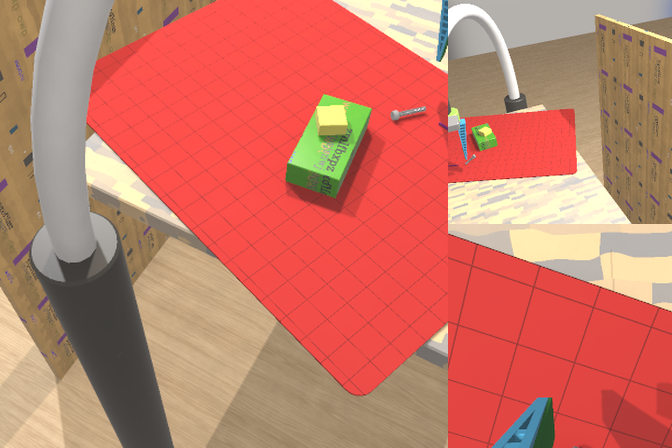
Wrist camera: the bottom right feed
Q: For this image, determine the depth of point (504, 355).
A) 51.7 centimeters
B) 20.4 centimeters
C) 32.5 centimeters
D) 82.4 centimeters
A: B)
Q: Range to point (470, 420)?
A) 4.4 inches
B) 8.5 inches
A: B)
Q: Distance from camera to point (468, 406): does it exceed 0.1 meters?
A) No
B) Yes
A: B)
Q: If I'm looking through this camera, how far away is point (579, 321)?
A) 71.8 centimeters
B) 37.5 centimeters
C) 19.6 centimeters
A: C)
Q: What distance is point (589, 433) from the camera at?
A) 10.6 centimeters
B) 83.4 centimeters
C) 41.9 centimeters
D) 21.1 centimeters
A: D)
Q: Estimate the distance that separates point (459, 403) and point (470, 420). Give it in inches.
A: 0.4 inches.
